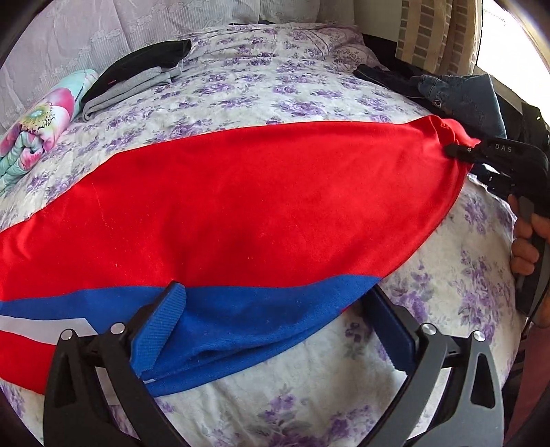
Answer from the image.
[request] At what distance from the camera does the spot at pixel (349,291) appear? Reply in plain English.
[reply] Seen from the camera, the spot at pixel (349,291) lies at a depth of 3.5 inches.
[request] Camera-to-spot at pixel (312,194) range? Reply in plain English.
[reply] The depth of the spot at pixel (312,194) is 5.2 inches.
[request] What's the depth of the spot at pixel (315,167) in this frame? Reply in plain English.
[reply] The camera depth at the spot at pixel (315,167) is 5.8 inches.
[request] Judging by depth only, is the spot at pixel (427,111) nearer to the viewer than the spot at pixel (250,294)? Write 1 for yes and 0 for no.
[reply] 0
